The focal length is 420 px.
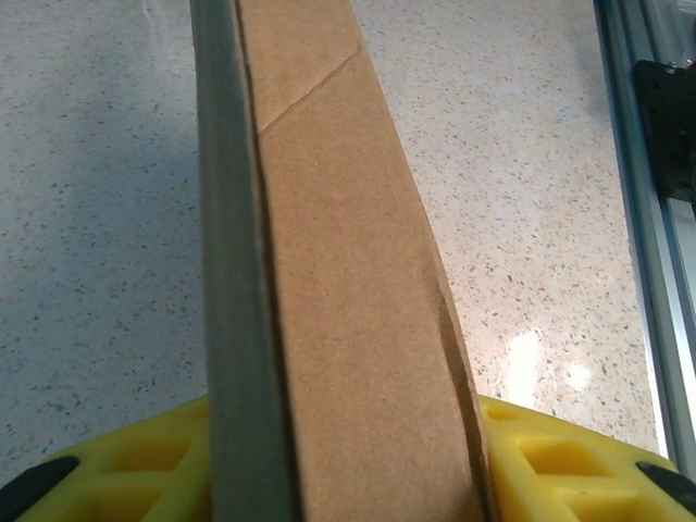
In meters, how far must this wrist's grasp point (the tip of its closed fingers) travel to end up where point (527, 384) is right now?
0.217

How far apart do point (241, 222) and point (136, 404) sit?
0.215m

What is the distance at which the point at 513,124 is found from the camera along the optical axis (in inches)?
15.88

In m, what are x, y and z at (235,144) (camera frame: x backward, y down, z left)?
(-0.085, -0.023, 0.023)

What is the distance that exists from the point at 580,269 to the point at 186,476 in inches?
12.99

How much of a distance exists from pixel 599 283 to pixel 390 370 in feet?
1.008

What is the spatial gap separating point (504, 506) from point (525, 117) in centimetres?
41.7

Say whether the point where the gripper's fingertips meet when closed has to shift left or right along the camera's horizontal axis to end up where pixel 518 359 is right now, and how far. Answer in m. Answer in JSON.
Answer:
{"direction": "right", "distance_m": 0.112}

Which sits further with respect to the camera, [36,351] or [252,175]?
[36,351]

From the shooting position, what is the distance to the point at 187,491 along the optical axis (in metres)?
0.062

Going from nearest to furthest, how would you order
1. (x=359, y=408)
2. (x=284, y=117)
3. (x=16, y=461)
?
(x=359, y=408)
(x=284, y=117)
(x=16, y=461)

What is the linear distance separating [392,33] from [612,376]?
0.400 m

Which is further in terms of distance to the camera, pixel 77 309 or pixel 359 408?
pixel 77 309

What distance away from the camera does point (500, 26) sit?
1.620ft

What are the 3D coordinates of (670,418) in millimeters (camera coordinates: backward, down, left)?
(-270, 102, -208)

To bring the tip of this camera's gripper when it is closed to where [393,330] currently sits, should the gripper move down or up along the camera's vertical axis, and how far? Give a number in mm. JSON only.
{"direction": "up", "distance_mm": 22}

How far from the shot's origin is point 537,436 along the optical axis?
70 millimetres

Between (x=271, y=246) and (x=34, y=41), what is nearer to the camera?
(x=271, y=246)

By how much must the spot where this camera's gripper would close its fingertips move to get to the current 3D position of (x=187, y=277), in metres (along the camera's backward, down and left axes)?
(-0.196, -0.022, 0.111)

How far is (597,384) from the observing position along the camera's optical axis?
276 mm

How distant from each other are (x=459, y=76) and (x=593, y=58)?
176 millimetres

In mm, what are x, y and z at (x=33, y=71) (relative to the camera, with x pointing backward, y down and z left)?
(-381, -172, 286)

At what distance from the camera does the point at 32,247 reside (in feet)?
0.949

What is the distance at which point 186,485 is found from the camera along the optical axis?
0.062m

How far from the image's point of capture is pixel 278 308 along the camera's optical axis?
70mm

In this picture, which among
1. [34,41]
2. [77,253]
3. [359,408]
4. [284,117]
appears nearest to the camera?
[359,408]

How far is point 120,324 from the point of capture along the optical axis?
0.267m
